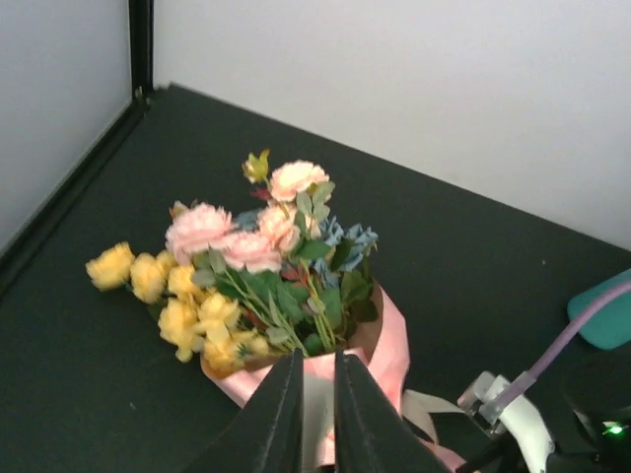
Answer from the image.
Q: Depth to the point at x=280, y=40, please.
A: 656 mm.
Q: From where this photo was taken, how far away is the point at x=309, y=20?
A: 626 mm.
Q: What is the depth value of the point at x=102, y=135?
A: 631 mm.
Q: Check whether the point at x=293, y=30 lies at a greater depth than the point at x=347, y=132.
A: No.
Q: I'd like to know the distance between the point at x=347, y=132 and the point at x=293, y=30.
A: 215 mm.
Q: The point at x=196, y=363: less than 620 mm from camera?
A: Yes.
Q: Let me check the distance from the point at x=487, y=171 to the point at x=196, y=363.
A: 670 mm.
